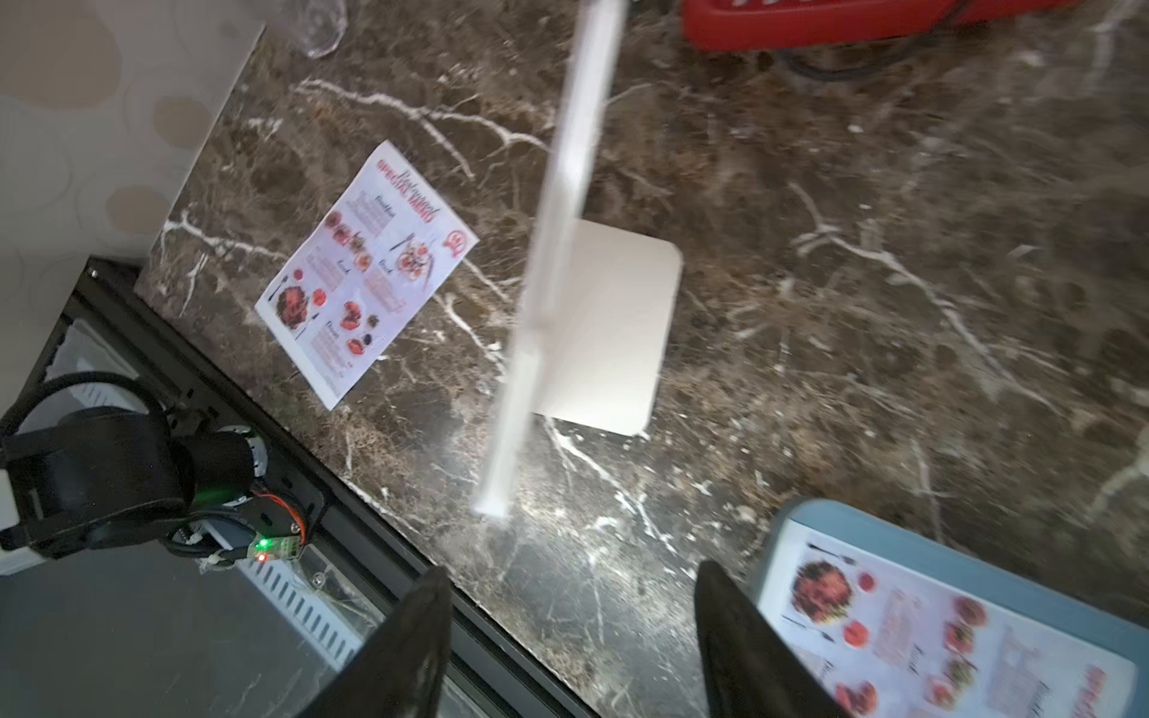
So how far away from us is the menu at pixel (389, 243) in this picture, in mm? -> 381 millimeters
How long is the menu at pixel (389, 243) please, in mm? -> 209 millimeters
